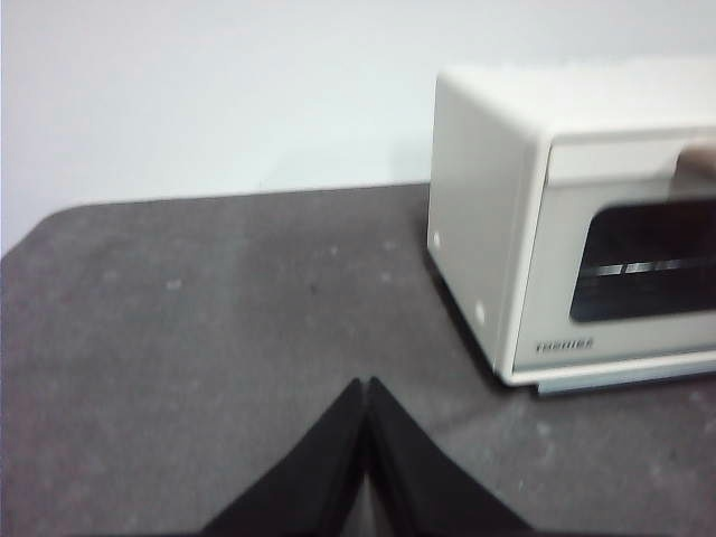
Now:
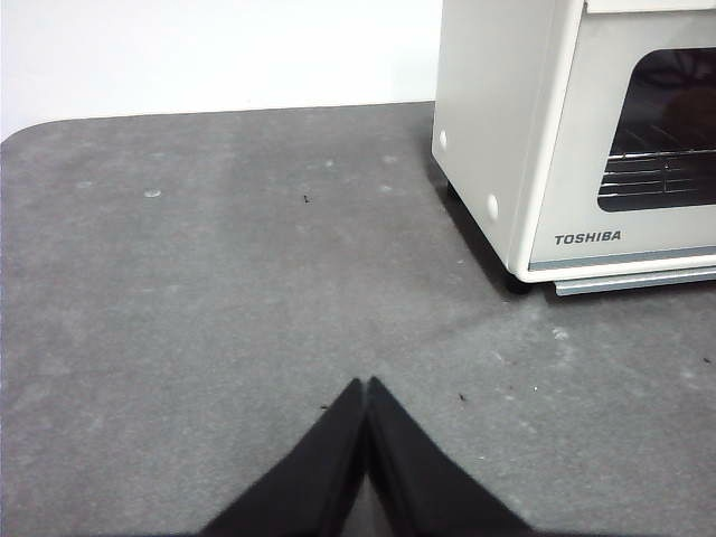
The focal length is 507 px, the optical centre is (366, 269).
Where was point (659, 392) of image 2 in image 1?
[629, 489]
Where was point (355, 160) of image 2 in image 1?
[357, 247]
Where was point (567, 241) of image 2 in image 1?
[546, 347]
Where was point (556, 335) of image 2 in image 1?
[539, 431]
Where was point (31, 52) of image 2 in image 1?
[61, 146]
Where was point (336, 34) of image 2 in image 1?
[339, 127]
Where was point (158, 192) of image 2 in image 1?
[178, 283]
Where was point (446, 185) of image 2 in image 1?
[441, 278]
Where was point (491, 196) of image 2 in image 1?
[479, 303]
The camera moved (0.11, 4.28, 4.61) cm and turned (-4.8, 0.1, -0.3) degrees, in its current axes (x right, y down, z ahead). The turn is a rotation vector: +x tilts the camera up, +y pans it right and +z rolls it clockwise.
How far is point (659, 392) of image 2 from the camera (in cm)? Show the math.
Same point in image 1: (629, 489)
Lens distortion: small
Without the rotation = (629, 489) rotated by (4.8, -0.1, 0.3) degrees = (619, 441)
Shift in y = 441 − 392 = 49 px
Pixels from centre = 441 − 269 = 172 px
Depth = (focal length × move down − pixels from centre × move ahead) / shift = (507 × 4.28 − 172 × 4.61) / 49 = (2169.96 − 792.92) / 49 = 1377.04 / 49 = 28.1 cm
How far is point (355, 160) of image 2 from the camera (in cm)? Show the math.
Same point in image 1: (357, 247)
Lens distortion: small
Without the rotation = (357, 247) rotated by (4.8, -0.1, 0.3) degrees = (356, 204)
Shift in y = 204 − 160 = 44 px
Pixels from centre = 204 − 269 = -65 px
Depth = (focal length × move down − pixels from centre × move ahead) / shift = (507 × 4.28 − (-65) × 4.61) / 44 = (2169.96 − (-299.65)) / 44 = 2469.61 / 44 = 56.1 cm
